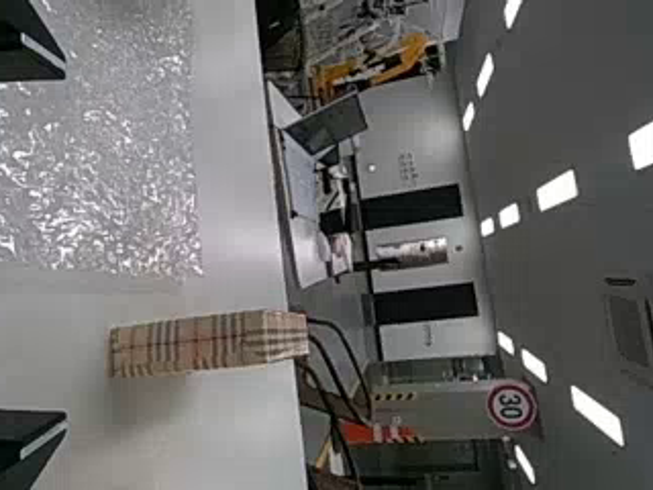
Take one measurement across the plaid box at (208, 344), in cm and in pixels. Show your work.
Actual size ≈ 2.9 cm
Edges: (205, 318), (211, 369)
Size in pixels = √((211 − 205)² + (369 − 318)²) = 51 px
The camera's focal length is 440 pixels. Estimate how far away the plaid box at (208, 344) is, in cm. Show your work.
Distance from the camera = focal length × actual size ÷ size in pixels = 440 × 2.9 ÷ 51 = 25.0 cm
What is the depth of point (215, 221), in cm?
46.4
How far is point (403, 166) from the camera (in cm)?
919.5
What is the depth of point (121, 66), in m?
0.328
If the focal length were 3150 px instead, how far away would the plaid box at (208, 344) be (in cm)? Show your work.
Distance from the camera = focal length × actual size ÷ size in pixels = 3150 × 2.9 ÷ 51 = 179.1 cm
